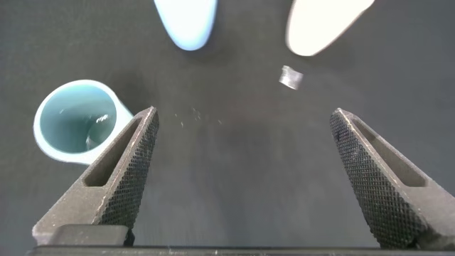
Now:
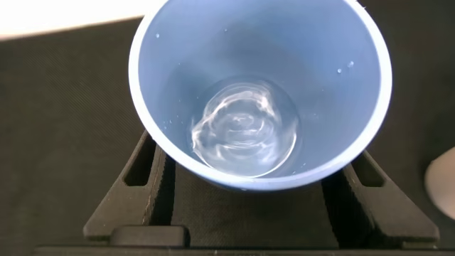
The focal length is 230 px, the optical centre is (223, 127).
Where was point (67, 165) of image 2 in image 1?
[85, 46]
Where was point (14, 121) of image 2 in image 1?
[41, 25]
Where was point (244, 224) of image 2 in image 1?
[192, 65]
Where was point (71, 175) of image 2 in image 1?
[88, 51]
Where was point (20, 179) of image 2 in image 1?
[56, 56]
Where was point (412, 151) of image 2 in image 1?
[280, 27]
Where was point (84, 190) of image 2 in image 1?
[98, 58]
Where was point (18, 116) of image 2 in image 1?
[43, 22]
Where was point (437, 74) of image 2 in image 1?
out of view
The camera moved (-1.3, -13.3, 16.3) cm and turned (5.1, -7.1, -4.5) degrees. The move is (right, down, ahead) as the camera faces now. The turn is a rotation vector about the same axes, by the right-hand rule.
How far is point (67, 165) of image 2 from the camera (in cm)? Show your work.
Match in image 1: (85, 46)
Lens distortion: small
Without the rotation = (85, 46) rotated by (-5.1, 7.1, 4.5) degrees = (130, 64)
Shift in y = 64 − 165 = -101 px
Pixels from centre = 64 − 127 = -63 px
Depth = (focal length × move down − pixels from centre × move ahead) / shift = (230 × (-13.3) − (-63) × 16.3) / (-101) = (-3059 − (-1026.9)) / (-101) = -2032.1 / (-101) = 20.1 cm
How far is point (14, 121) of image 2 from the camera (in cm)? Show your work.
Match in image 1: (41, 25)
Lens distortion: small
Without the rotation = (41, 25) rotated by (-5.1, 7.1, 4.5) degrees = (95, 44)
Shift in x = 95 − 14 = 81 px
Pixels from centre = 95 − 223 = -128 px
Depth = (focal length × move right − pixels from centre × move ahead) / shift = (230 × (-1.3) − (-128) × 16.3) / 81 = (-299 − (-2086.4)) / 81 = 1787.4 / 81 = 22.1 cm
